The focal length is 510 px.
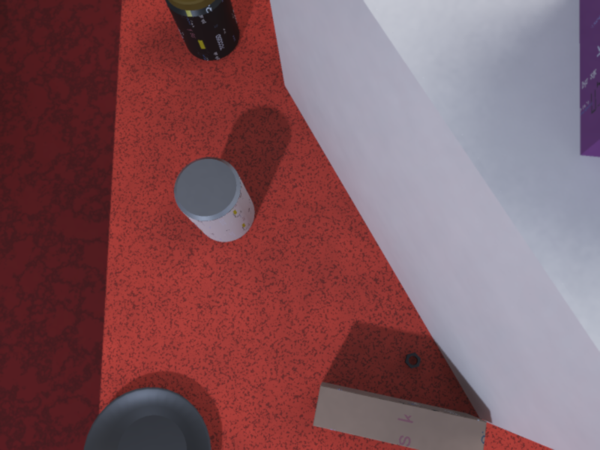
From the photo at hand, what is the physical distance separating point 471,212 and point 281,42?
361mm

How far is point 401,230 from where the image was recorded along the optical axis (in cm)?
49.4

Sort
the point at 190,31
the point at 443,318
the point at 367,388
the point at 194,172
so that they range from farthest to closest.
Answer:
the point at 190,31
the point at 367,388
the point at 194,172
the point at 443,318

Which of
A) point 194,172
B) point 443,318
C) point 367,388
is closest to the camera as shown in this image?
point 443,318

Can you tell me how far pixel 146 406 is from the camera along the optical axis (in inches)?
23.49

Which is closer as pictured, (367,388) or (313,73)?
(313,73)

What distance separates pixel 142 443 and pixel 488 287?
44.8 cm

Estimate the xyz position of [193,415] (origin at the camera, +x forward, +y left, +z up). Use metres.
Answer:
(0.583, 0.122, -0.217)

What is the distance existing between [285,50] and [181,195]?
0.205m

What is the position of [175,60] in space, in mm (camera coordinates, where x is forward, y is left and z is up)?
(724, 177, 233)

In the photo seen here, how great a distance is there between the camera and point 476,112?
0.934ft

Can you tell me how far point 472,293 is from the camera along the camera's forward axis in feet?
1.272

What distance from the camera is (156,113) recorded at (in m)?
0.704

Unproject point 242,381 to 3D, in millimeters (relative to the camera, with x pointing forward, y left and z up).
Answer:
(607, 68, -186)

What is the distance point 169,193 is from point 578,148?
0.512 m

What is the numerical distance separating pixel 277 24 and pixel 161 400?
0.445 metres

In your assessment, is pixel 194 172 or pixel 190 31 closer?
pixel 194 172

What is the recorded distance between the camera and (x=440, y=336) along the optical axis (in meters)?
0.562

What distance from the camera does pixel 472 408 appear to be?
0.583 m

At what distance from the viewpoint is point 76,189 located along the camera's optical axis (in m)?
1.636

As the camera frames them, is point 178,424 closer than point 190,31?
Yes

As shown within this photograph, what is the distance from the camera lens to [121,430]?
596 millimetres

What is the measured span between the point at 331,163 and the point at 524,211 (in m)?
0.408
